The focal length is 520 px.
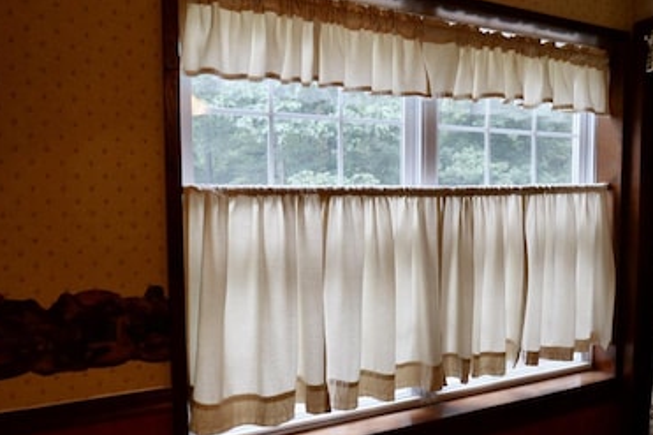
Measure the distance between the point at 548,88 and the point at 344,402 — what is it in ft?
4.75

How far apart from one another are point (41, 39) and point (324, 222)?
91 cm

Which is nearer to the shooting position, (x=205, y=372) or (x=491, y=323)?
(x=205, y=372)

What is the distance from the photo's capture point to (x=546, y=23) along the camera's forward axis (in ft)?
6.43

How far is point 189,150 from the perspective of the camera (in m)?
1.61

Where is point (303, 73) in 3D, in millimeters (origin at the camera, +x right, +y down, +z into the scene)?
(-65, -455, 1640)

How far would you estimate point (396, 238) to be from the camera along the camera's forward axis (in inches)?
71.7

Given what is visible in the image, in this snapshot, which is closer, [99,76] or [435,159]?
[99,76]

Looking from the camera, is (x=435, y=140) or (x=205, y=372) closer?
(x=205, y=372)

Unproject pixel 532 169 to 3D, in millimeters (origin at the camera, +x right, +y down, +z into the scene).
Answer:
(893, -204, 2153)

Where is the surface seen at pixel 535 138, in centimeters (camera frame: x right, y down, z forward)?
(91, -34, 215)

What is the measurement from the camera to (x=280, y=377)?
1.65 m

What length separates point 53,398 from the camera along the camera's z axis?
1.41 m

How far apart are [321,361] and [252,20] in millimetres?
1090

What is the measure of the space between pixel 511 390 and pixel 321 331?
38.0 inches

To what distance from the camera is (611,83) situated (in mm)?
2165

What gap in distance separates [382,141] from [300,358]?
2.67 ft

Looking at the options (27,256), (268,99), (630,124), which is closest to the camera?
(27,256)

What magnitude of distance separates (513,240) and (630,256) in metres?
0.62

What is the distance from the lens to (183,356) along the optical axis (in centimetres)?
152

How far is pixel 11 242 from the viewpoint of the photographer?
53.6 inches

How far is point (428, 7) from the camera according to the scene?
5.83ft

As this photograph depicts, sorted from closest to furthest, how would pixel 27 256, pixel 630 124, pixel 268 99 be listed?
pixel 27 256 < pixel 268 99 < pixel 630 124
